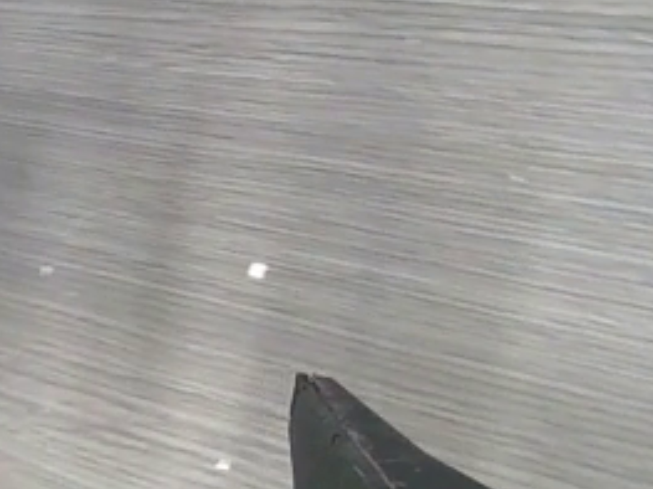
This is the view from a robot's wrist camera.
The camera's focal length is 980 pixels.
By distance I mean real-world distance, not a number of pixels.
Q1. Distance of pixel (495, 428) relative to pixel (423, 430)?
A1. 20 millimeters

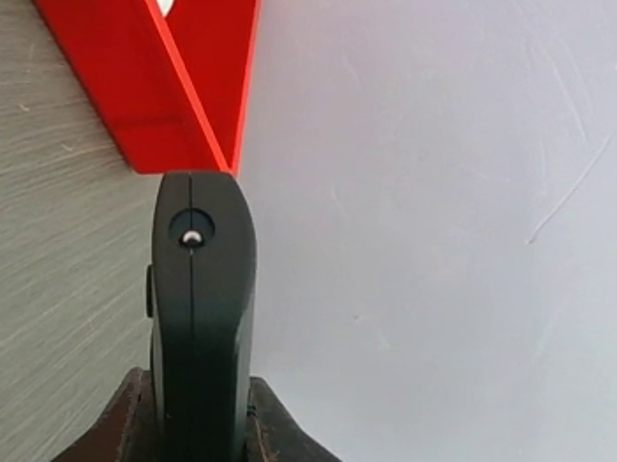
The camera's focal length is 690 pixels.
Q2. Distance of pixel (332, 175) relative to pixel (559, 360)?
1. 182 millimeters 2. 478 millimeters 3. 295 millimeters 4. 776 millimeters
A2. 3

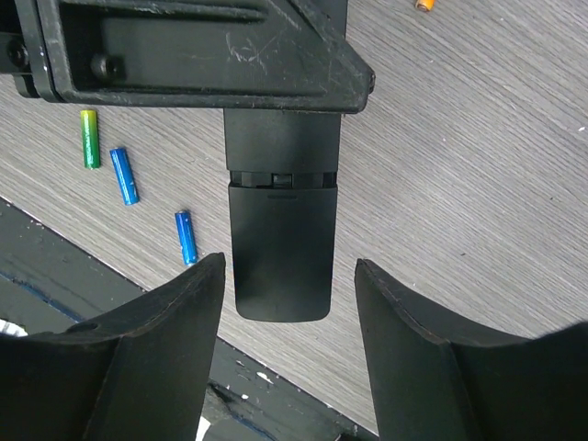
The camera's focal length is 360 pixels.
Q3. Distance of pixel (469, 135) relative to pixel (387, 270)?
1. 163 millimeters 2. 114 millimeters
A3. 2

